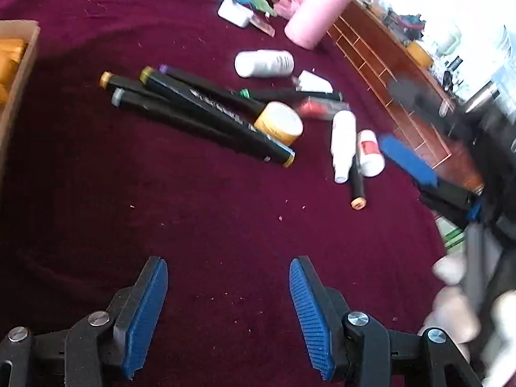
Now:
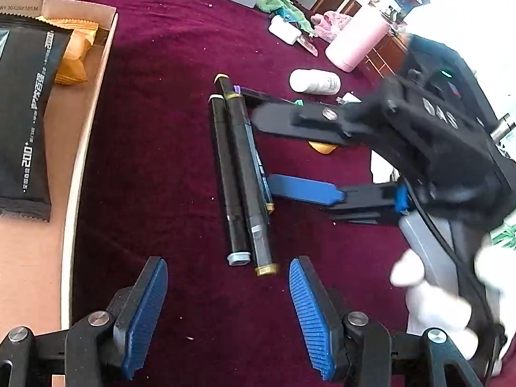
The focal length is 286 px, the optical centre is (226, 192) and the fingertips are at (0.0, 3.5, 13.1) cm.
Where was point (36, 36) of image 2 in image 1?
out of view
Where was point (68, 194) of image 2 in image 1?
out of view
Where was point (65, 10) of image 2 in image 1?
out of view
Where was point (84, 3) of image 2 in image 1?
[9, 22]
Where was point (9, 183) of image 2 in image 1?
out of view
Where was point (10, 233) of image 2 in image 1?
out of view
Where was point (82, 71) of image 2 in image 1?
[3, 93]
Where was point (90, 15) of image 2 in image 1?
[15, 32]
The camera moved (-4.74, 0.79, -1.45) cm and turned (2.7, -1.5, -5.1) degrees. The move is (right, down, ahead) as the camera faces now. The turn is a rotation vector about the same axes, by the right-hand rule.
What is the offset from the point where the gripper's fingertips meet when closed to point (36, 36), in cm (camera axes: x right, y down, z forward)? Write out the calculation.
Same point in image 1: out of view, so can't triangulate
Estimated depth ≈ 12.7 cm
Right of the camera ≈ -11.7 cm
Down from the camera ≈ -9.6 cm
From the fingertips = (right, down, depth) - fingertips = (-11.7, -9.6, 12.7) - (0.0, 3.5, 13.1) = (-11.7, -13.1, -0.4) cm
If I closed now, would that point be between the fingertips? no
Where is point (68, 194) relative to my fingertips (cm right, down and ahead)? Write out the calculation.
Same point in image 1: out of view, so can't triangulate
Estimated depth ≈ 14.4 cm
Right of the camera ≈ -8.9 cm
Down from the camera ≈ 0.1 cm
From the fingertips = (right, down, depth) - fingertips = (-8.9, 0.1, 14.4) - (0.0, 3.5, 13.1) = (-8.9, -3.4, 1.3) cm
If I closed now, would that point be between the fingertips? no
